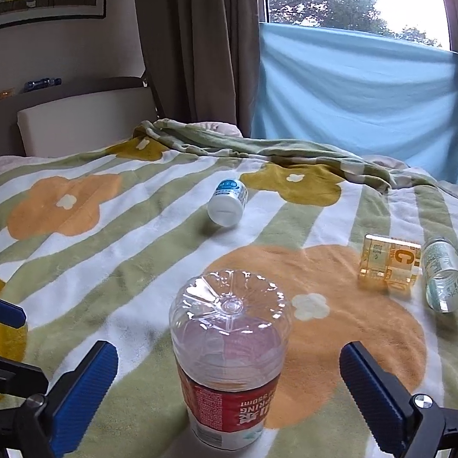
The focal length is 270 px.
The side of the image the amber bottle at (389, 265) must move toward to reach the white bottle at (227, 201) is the left.
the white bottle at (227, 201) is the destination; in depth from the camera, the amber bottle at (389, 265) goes farther
